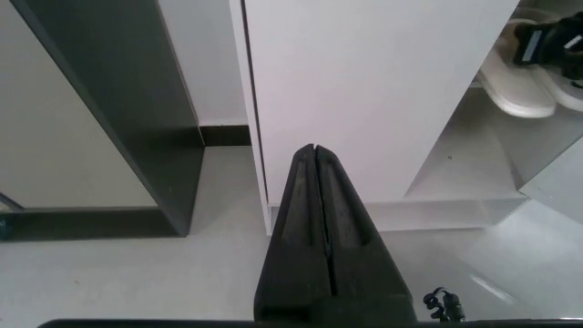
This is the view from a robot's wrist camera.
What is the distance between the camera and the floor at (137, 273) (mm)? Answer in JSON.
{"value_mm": 657}
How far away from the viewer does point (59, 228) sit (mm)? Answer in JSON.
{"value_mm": 695}
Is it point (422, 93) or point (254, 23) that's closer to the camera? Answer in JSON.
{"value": "point (254, 23)"}
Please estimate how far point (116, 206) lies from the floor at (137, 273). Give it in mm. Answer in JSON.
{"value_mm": 177}
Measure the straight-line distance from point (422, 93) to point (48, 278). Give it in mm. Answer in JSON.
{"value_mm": 823}
